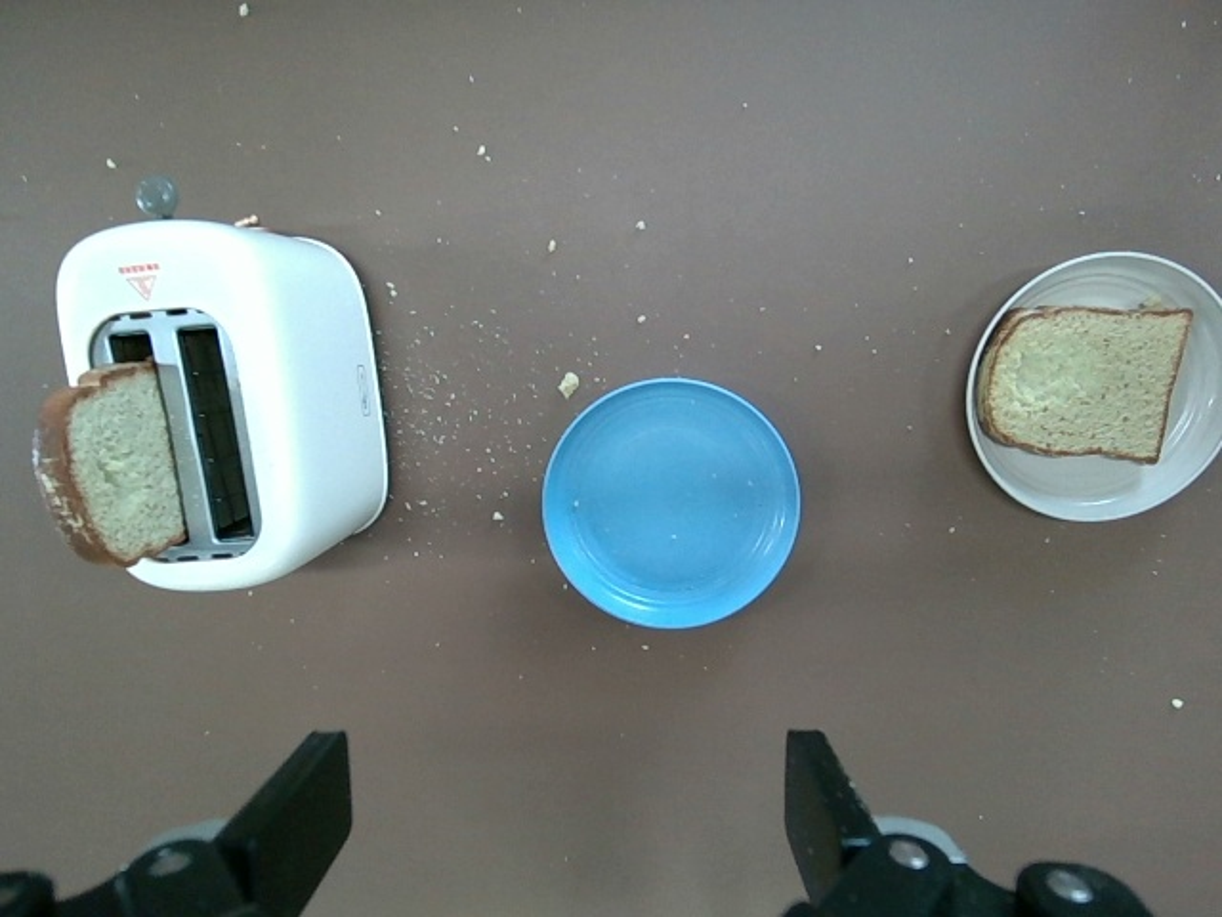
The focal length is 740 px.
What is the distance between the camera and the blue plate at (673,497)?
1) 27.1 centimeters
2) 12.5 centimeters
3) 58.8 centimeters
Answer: 3
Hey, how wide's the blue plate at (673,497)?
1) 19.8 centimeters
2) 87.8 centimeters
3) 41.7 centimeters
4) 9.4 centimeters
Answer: 1
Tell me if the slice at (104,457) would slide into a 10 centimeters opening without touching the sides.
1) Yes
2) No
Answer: 1
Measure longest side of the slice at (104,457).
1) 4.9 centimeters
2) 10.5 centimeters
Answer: 2
